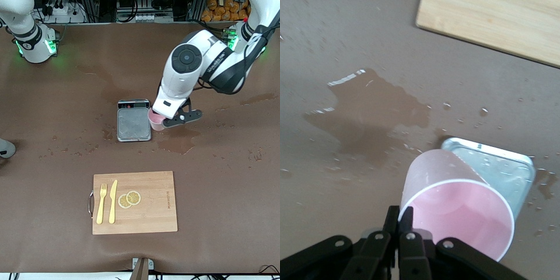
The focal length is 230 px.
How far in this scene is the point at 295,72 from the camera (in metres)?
0.331

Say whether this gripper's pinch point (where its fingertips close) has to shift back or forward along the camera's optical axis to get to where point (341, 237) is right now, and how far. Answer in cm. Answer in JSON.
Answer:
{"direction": "back", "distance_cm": 4.7}

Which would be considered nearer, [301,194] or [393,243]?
[393,243]

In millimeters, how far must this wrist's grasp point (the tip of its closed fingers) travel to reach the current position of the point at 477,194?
78

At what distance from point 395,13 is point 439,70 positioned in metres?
0.100

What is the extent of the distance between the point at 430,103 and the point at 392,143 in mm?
88

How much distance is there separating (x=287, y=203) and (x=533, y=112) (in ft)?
1.437

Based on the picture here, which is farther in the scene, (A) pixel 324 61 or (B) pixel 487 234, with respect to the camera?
(A) pixel 324 61

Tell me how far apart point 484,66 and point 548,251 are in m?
0.361

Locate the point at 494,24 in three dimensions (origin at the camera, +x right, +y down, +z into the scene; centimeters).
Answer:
(10.2, -15.9, 31.3)

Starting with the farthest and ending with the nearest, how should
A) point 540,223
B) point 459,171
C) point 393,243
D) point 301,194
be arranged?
point 540,223 > point 301,194 > point 459,171 > point 393,243

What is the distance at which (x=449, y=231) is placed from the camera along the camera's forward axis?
7.82 inches

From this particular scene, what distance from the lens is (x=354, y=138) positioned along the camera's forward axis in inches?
14.16

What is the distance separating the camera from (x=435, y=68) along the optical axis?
0.337 metres

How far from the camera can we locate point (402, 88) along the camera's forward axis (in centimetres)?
34.3

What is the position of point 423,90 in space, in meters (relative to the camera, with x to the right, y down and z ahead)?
(0.006, -0.076, 0.344)

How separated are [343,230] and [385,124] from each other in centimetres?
21.0

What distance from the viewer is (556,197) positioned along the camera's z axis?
39.8cm

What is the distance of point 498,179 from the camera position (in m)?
0.344

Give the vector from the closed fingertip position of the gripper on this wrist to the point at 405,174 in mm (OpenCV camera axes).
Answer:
(-10, -6, 215)

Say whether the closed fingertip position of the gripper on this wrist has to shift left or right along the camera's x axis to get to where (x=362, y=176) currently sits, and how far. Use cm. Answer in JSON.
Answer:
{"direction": "left", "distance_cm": 8.3}

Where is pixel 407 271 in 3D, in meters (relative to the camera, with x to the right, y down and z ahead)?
(-0.005, 0.051, 0.087)

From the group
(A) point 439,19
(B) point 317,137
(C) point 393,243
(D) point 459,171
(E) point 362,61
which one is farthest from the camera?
(B) point 317,137

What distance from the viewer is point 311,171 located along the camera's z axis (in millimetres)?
371

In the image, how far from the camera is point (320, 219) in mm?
394

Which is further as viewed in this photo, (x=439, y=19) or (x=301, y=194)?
(x=301, y=194)

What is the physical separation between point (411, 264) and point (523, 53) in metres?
0.329
